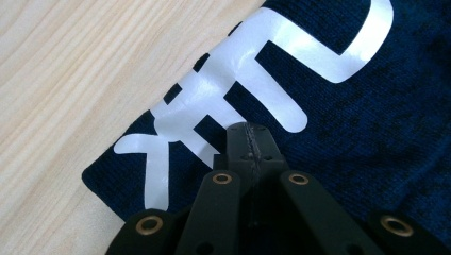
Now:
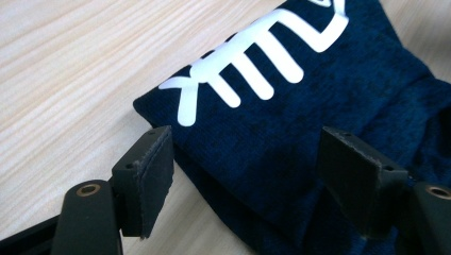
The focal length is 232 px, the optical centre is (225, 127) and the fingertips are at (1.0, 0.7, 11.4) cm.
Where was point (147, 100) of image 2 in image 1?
[99, 175]
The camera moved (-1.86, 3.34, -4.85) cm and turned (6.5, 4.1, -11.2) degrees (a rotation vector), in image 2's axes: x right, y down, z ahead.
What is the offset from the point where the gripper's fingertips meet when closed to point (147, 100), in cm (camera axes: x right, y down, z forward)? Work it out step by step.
Match in image 1: (99, 175)
Lens distortion: small
Without the rotation = (99, 175) rotated by (-6.5, -4.1, 11.2) degrees = (63, 177)
Disparity in x = 63 - 147 = -84 px
Pixels from centre = 63 - 225 = -162 px
Depth = (focal length * move right - pixels from centre * move ahead) / disparity = (232 * (-1.86) - (-162) * (-4.85)) / (-84) = (-431.52 - 785.7) / (-84) = -1217.22 / (-84) = 14.5 cm
Right of the camera = (x - centre x) * depth / focal length = (147 - 225) * 14.5 / 232 = -4.9 cm
Down from the camera = (y - centre y) * depth / focal length = (100 - 127) * 14.5 / 232 = -1.7 cm
From the fingertips = (right, down, depth) - fingertips = (-4.9, -1.7, 14.5) - (1.0, 0.7, 11.4) = (-5.9, -2.4, 3.1) cm
Would the fingertips close on that exact spot? no
